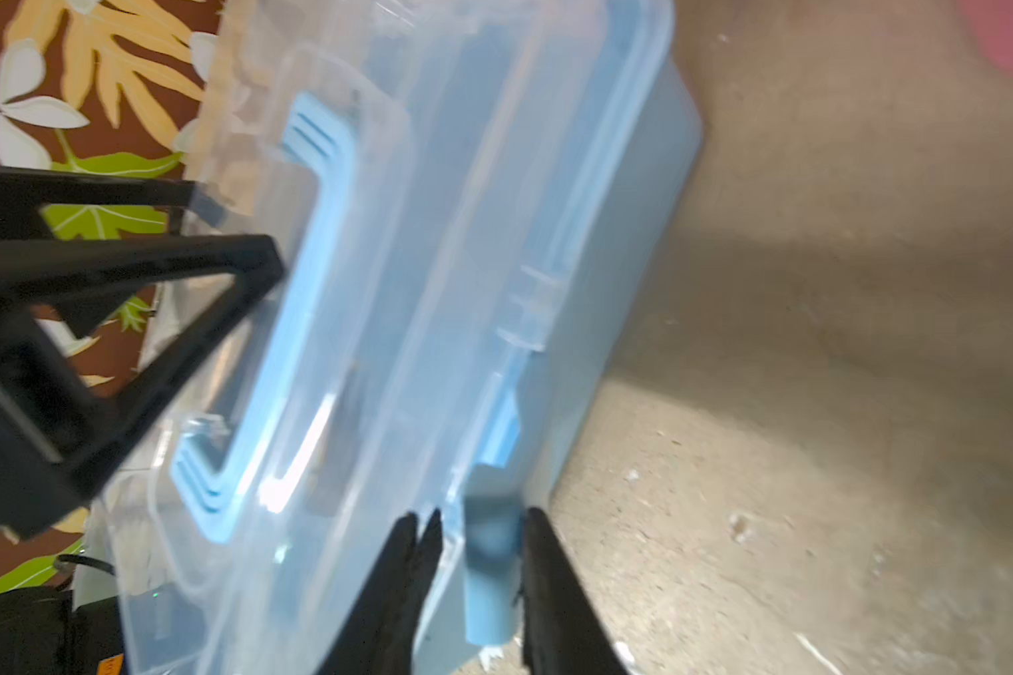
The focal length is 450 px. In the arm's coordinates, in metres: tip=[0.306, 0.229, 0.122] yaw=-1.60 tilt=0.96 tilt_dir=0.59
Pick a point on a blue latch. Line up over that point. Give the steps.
Blue latch: at (492, 572)
Going straight down, the gripper lands at: (463, 540)
Offset right in the picture ≈ 0.006 m
Offset up in the picture ≈ -0.005 m
Picture right, in the arm's axes = (cos(yaw), sin(yaw)) = (cos(-1.60), sin(-1.60)) = (-0.029, -1.000)
Picture up, in the arm's axes = (-sin(yaw), cos(yaw)) = (1.000, -0.029)
Move = offset right × picture right + offset up × picture up = 0.006 × (-0.029, -1.000) + (-0.005) × (1.000, -0.029) = (-0.005, -0.006) m
Goal = tip + move = (0.306, 0.229) + (-0.005, -0.006) = (0.301, 0.223) m
Length of the move = √((-0.005)² + (-0.006)²) = 0.008 m
Lined up before moving (within 0.02 m)? 0.008 < 0.02, so yes
